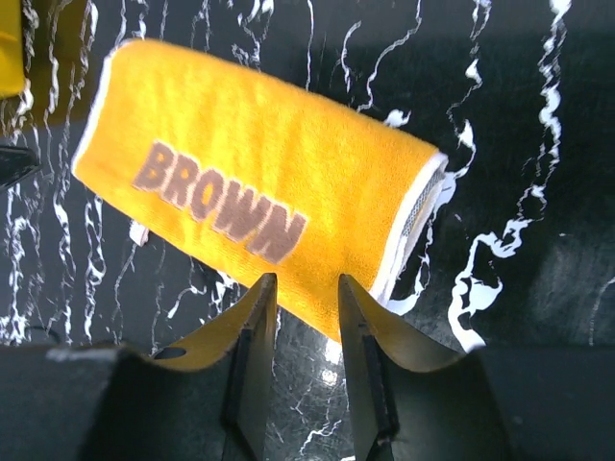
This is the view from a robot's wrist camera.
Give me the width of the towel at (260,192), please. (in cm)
About 12.6cm across.
